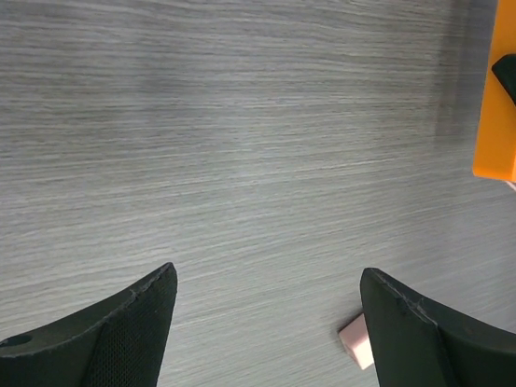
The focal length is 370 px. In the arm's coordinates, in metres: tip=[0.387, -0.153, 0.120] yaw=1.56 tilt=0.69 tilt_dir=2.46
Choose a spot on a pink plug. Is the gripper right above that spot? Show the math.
Pink plug: at (355, 335)
Where the gripper would land: (198, 204)
Error right in the image ≈ 0.133 m
Error up in the image ≈ -0.141 m
Image right, in the arm's axes = (cos(yaw), sin(yaw)) = (cos(1.56), sin(1.56)) = (0.011, 1.000)
Image up, in the arm's axes = (-sin(yaw), cos(yaw)) = (-1.000, 0.011)
Move = error right × image right + error up × image up = 0.133 × (0.011, 1.000) + (-0.141) × (-1.000, 0.011) = (0.142, 0.131) m
Target = tip + move = (0.387, -0.153) + (0.142, 0.131) = (0.529, -0.022) m
Distance to move = √(0.142² + 0.131²) = 0.193 m
Lined up (within 0.02 m)? 0.193 ≥ 0.02, so no
